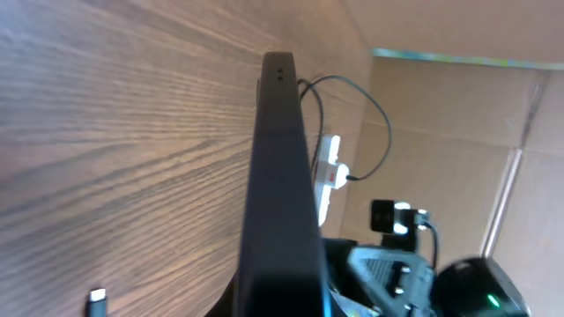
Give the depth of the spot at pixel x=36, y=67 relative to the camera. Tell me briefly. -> Along the camera's viewing axis, the spot at pixel x=36, y=67 is 14.7 cm out.
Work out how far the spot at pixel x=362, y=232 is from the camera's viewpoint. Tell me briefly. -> Measured from the camera, the spot at pixel x=362, y=232 is 99.8 cm away.
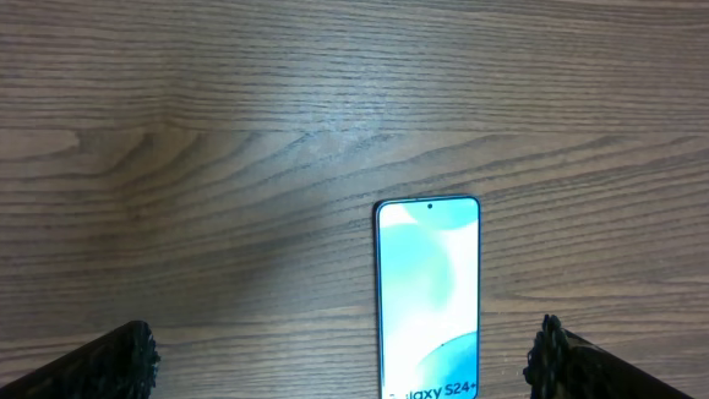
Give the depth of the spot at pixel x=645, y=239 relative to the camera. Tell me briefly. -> Along the camera's viewing axis, the spot at pixel x=645, y=239 is 32.6 cm out.
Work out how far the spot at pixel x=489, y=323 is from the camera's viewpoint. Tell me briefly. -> Measured from the camera, the spot at pixel x=489, y=323 is 30.3 cm away.
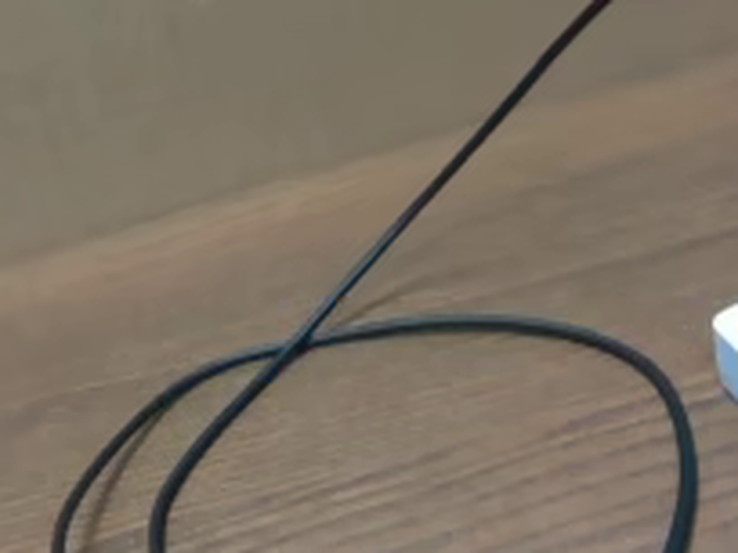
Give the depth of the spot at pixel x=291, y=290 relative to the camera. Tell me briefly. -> Along the camera's viewing axis, the spot at pixel x=291, y=290 is 53.9 cm out.
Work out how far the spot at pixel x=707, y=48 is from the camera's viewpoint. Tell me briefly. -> Measured from the camera, the spot at pixel x=707, y=48 is 65.5 cm away.
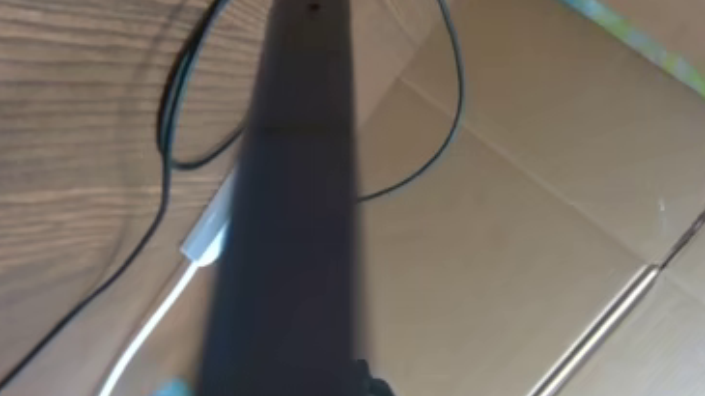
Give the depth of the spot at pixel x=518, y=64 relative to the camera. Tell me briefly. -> Along the camera's viewing axis, the spot at pixel x=518, y=64 is 88.4 cm out.
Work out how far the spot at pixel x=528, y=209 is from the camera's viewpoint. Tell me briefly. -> Measured from the camera, the spot at pixel x=528, y=209 is 89.5 cm away.
